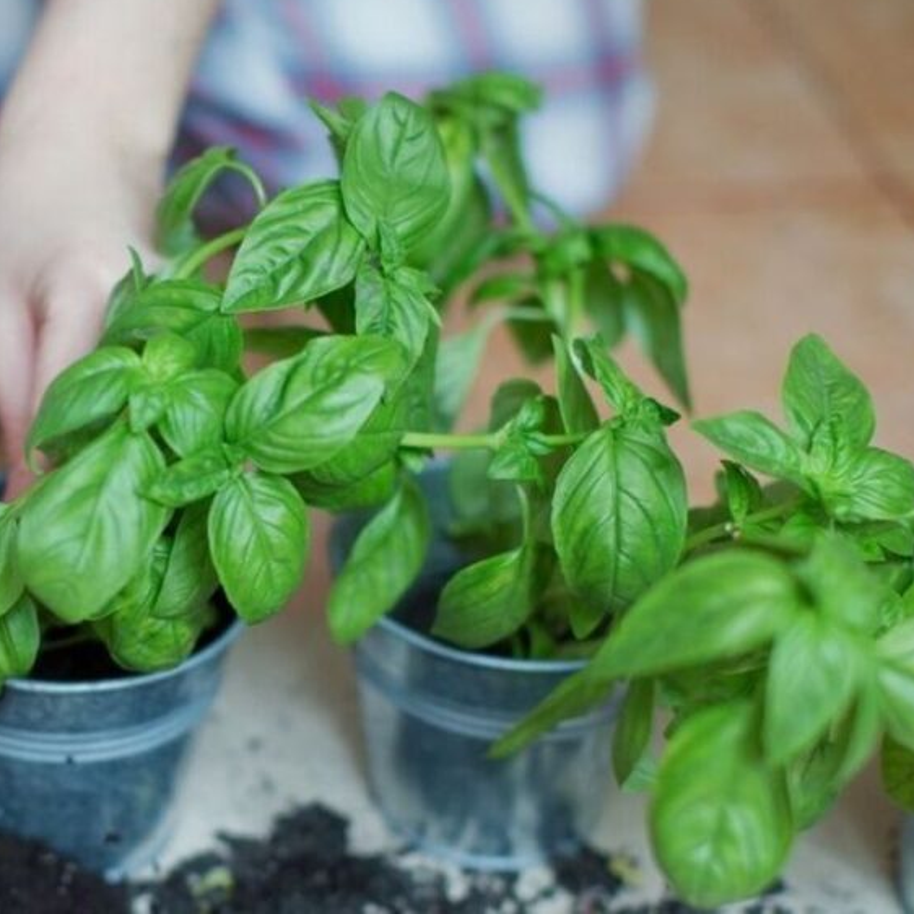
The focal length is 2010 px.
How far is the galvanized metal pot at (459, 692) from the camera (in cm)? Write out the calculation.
Endpoints: (436, 463), (524, 866)
Actual span: about 21.4 cm
Span in pixels = sqrt((524 - 436)^2 + (866 - 463)^2) = 412 px
Depth = focal length * actual span / span in pixels = 2010 * 21.4 / 412 = 104.4 cm
